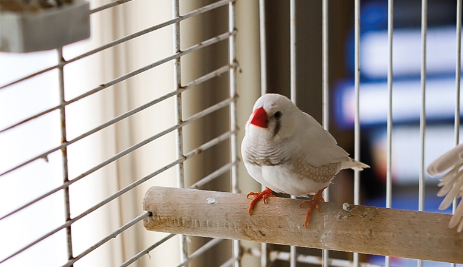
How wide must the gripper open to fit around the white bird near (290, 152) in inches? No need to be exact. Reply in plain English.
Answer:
The white bird near (290, 152) has a width of 2 in.
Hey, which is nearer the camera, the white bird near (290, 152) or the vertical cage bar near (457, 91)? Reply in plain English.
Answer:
Out of the white bird near (290, 152) and the vertical cage bar near (457, 91), closest to the camera is the white bird.
